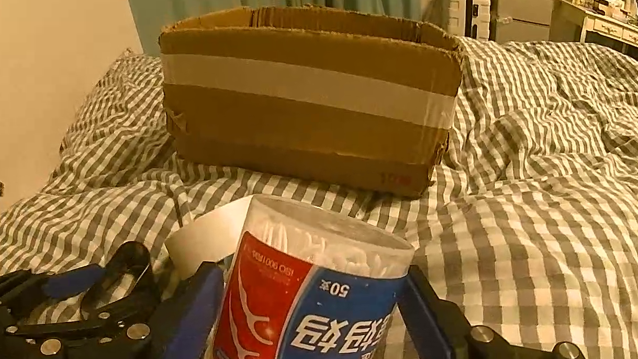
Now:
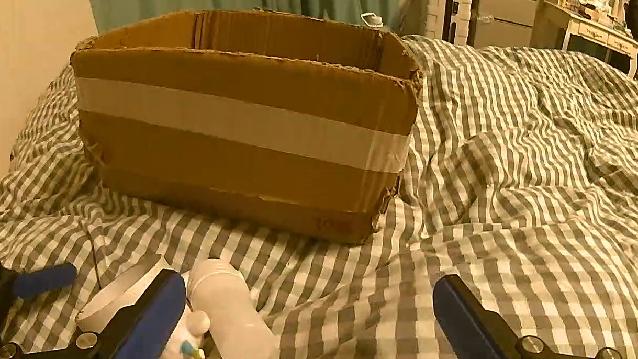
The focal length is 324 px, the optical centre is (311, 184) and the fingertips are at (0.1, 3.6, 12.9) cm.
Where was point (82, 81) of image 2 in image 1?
[172, 57]
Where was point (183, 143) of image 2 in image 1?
[267, 106]
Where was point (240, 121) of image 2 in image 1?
[319, 85]
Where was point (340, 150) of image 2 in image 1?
[402, 109]
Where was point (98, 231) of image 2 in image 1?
[181, 189]
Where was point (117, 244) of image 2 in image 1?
[199, 201]
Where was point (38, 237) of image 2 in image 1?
[116, 200]
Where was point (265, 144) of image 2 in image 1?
[339, 105]
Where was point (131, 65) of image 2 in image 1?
[220, 42]
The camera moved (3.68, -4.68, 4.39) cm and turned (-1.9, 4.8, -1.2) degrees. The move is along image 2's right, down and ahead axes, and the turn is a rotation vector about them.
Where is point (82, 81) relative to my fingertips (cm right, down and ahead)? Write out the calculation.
Same point in image 1: (172, 57)
Lens distortion: too large to triangulate
Depth by eye ≈ 20.2 cm
Right of the camera ≈ -18.3 cm
Down from the camera ≈ -8.3 cm
From the fingertips = (right, down, depth) - fingertips = (-18.3, -8.3, 20.2) - (0.1, 3.6, 12.9) = (-18.4, -11.9, 7.3) cm
If I closed now, would that point be between the fingertips? no
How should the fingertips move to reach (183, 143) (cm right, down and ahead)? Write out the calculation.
Same point in image 1: (267, 106)
Lens distortion: too large to triangulate
Depth by eye ≈ 22.3 cm
Right of the camera ≈ -9.4 cm
Down from the camera ≈ -3.0 cm
From the fingertips = (right, down, depth) - fingertips = (-9.4, -3.0, 22.3) - (0.1, 3.6, 12.9) = (-9.5, -6.6, 9.4) cm
If I closed now, would that point be between the fingertips? no
